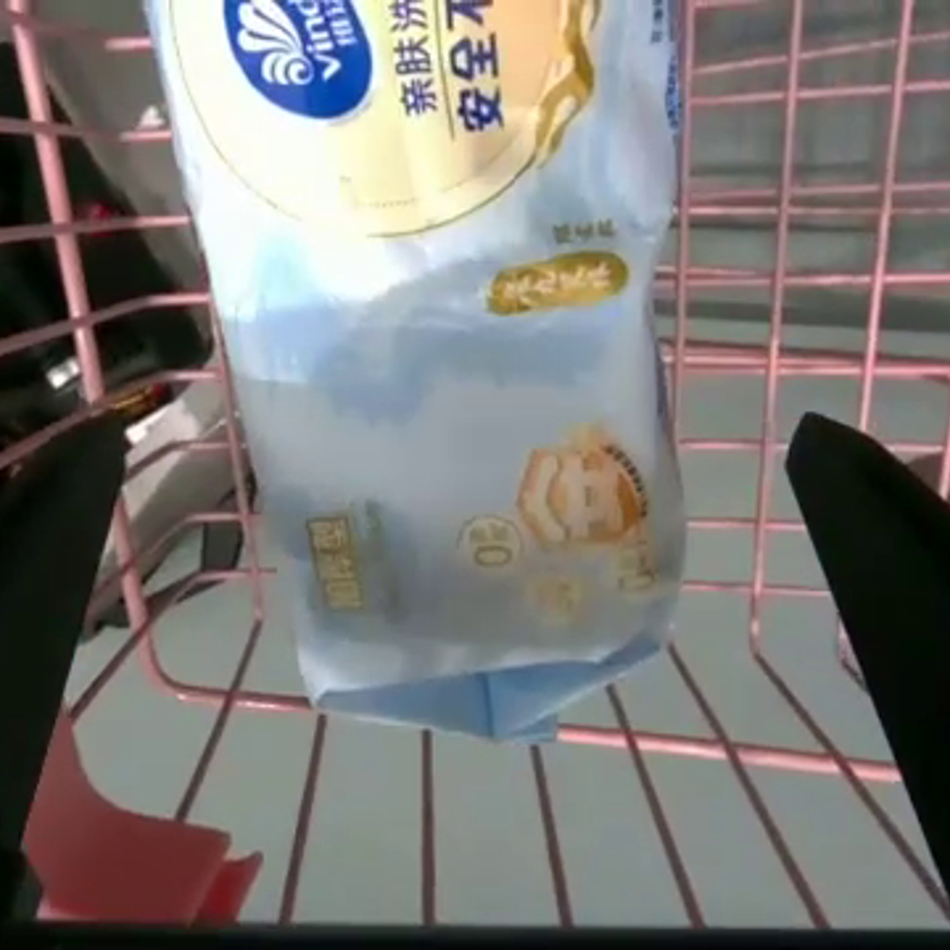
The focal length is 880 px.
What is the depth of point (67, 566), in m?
0.109
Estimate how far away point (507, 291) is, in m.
0.134
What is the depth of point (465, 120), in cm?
13.0
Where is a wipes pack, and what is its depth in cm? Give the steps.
Pixel: (442, 397)
Endpoints: (232, 373), (660, 367)
Apparent span = √((660 − 232)² + (373 − 367)²) = 428 px
Physical span ≈ 6.9 cm
Depth = focal length × physical span / apparent span = 880 × 6.9 / 428 = 14.2 cm
